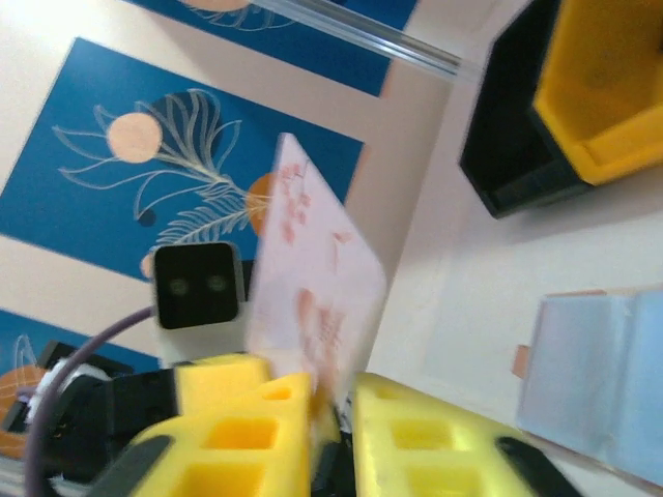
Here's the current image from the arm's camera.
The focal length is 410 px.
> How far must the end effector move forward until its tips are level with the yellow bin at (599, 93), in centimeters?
around 22.3 centimeters
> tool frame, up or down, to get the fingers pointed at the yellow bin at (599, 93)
up
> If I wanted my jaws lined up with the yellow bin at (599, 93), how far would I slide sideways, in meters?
right 0.178 meters
